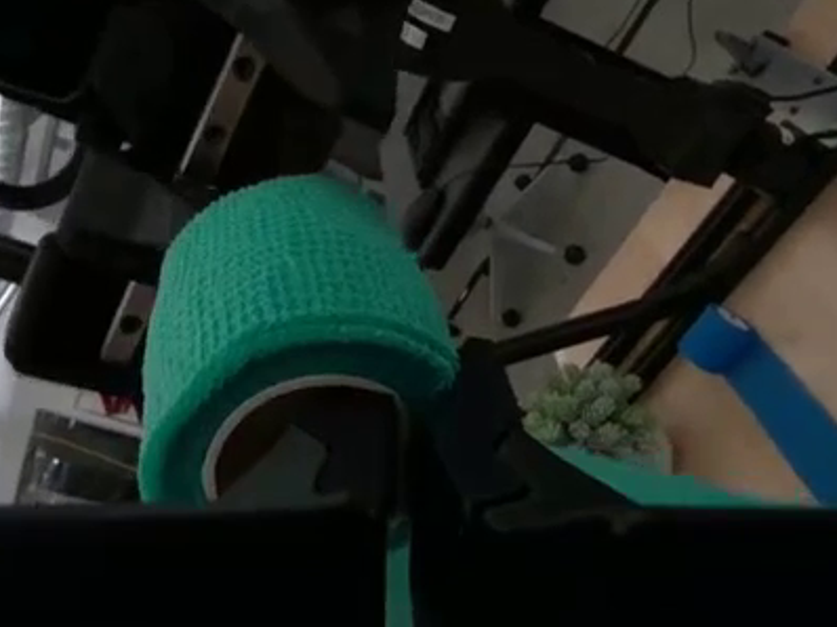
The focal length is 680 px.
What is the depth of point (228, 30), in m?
0.162
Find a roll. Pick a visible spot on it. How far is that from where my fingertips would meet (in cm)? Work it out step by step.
Where the fingertips would meet: pixel (395, 367), depth: about 10.9 cm
Roll: pixel (297, 308), depth: about 8.7 cm
Forward = object depth - fingertip depth = 8.7 - 10.9 = -2.2 cm
Right of the fingertips: about -1.5 cm
Down from the fingertips: about -1.1 cm
Total distance = sqrt(forward^2 + right^2 + down^2) = sqrt((-2.2)^2 + (-1.5)^2 + (-1.1)^2) = 2.9 cm
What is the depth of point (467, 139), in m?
1.078
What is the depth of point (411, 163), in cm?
127.4
